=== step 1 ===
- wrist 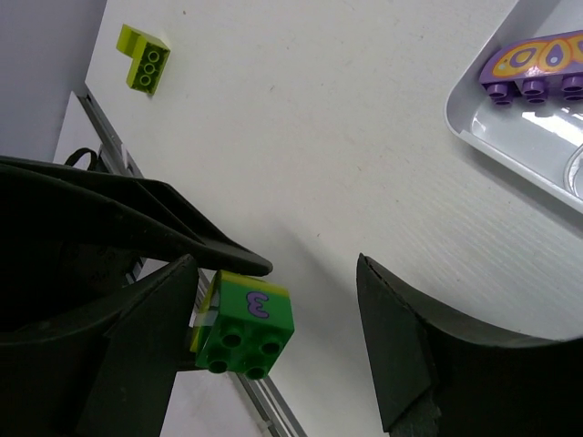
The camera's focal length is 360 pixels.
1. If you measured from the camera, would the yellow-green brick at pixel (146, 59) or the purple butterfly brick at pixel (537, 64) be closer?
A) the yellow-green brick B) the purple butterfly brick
B
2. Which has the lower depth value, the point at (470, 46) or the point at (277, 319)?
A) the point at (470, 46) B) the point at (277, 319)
B
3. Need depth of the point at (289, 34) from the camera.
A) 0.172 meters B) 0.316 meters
B
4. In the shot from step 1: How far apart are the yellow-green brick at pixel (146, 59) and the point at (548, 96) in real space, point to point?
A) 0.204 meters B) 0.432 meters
B
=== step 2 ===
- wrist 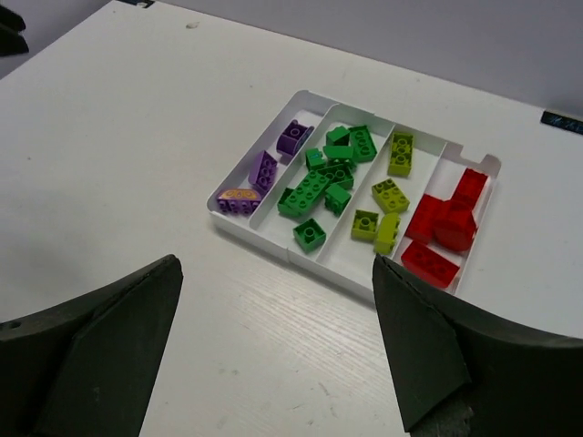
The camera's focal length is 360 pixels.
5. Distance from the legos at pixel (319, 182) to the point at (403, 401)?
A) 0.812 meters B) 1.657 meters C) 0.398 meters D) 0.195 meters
C
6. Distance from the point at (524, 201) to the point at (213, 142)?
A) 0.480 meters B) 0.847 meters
A
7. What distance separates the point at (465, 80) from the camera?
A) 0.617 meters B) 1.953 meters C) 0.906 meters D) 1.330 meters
A
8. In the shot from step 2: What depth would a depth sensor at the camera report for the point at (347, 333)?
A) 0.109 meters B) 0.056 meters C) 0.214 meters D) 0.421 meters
D
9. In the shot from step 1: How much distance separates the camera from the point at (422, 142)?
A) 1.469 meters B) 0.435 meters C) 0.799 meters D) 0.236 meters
D
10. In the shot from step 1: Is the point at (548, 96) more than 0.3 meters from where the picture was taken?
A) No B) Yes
A
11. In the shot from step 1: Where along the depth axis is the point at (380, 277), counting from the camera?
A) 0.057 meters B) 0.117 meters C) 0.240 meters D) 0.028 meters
B
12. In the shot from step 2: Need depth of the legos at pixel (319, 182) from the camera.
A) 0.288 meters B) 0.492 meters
B
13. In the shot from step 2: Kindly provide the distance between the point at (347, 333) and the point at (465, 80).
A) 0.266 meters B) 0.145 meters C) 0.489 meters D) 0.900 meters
C
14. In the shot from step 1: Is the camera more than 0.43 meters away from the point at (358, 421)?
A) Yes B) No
B
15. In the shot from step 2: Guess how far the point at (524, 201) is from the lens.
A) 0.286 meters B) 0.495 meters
B
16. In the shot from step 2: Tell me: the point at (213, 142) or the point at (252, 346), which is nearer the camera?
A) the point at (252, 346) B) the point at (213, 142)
A
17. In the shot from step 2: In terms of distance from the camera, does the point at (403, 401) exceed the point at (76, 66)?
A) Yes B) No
B
